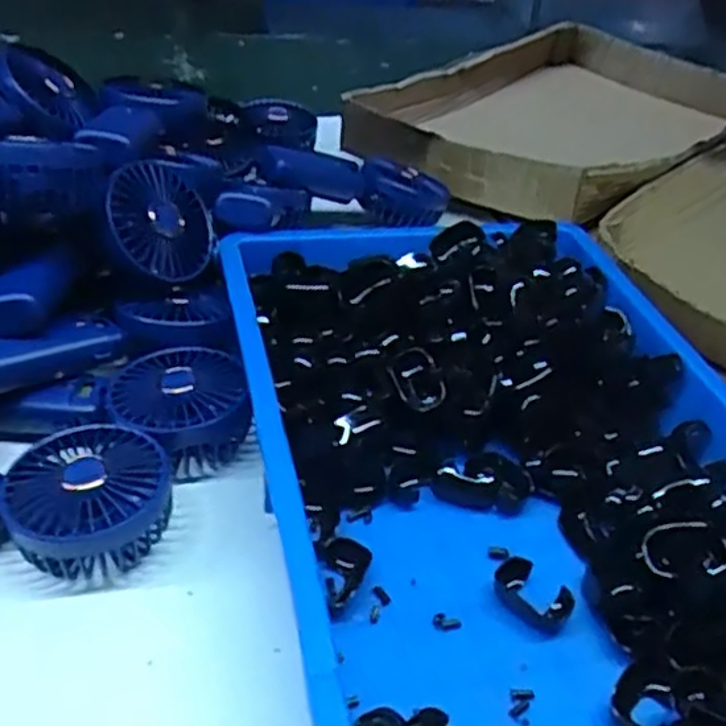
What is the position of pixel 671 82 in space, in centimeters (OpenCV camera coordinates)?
(44.6, -40.6, 119.1)

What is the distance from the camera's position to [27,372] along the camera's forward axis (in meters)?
0.514

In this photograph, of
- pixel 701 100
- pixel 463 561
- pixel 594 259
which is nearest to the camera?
pixel 463 561

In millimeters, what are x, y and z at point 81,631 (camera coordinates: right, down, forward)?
(-142, 135, 424)

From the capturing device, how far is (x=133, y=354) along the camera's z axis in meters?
0.550

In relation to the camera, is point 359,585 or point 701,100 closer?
point 359,585

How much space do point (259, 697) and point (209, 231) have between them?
1.073ft

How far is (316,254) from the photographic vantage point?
0.622 meters

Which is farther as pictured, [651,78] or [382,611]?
[651,78]

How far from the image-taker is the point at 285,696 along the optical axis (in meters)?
0.403

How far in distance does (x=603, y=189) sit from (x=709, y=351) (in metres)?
0.208

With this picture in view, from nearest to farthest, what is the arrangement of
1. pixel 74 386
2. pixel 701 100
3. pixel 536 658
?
pixel 536 658 → pixel 74 386 → pixel 701 100

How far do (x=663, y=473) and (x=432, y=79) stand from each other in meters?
0.716

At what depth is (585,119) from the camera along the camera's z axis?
3.940 feet

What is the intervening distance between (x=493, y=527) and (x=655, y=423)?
13.2 centimetres

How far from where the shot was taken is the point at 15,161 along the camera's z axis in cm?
48.2

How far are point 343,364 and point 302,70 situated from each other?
1012 millimetres

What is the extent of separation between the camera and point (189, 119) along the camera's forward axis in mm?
708

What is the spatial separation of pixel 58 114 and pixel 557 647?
0.511 m

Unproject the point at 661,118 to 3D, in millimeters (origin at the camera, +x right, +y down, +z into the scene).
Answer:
(433, -355, 1195)

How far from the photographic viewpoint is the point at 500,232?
0.651m

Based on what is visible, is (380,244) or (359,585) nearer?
(359,585)

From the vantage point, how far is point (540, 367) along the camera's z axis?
532 mm
